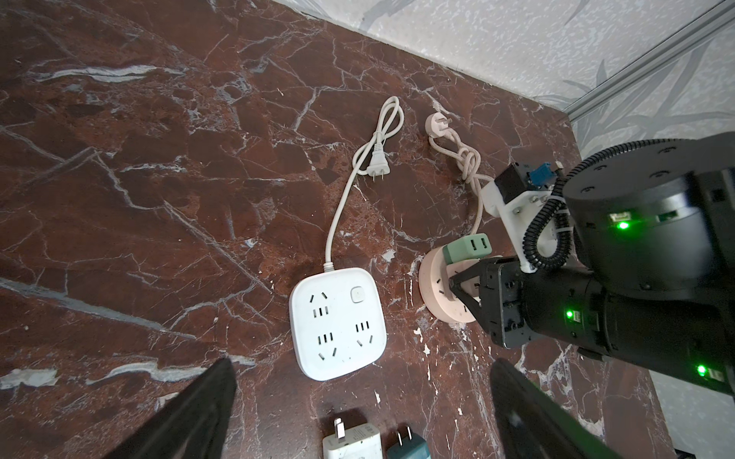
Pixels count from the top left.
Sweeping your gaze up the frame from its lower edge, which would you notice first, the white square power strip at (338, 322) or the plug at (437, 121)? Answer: the white square power strip
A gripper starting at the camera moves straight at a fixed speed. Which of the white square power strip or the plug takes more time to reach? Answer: the plug
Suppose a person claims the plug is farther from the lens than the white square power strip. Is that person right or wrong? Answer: right
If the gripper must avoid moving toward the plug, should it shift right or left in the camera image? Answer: left
